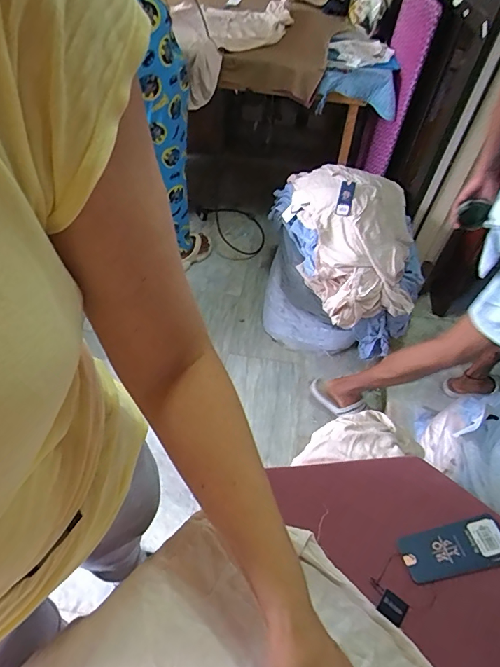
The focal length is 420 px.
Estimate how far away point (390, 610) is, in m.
0.419
